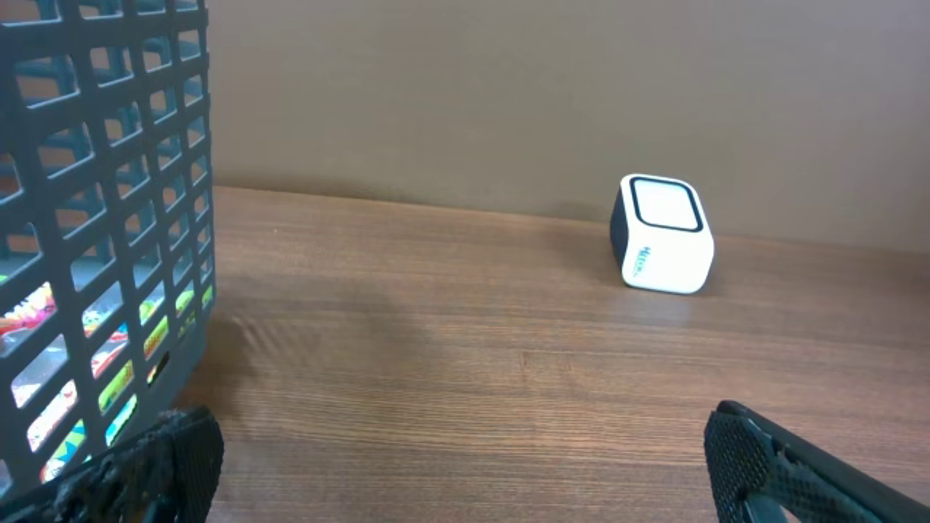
### Fingertips to the white barcode scanner near (660,230), what's the distance? Round it. Tell me briefly.
Distance is 17 inches.

### Is the separation between the basket near (108,288) and the tool tip below 2.8 inches? (yes/no)
no

